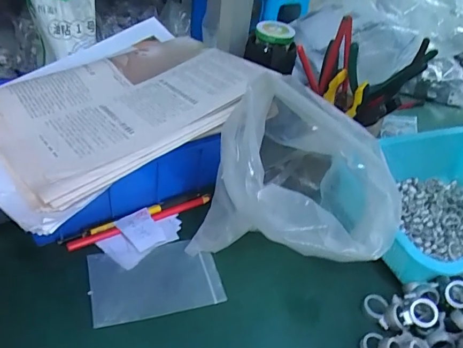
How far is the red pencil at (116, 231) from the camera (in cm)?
44.4
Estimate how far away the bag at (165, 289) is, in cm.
39.8
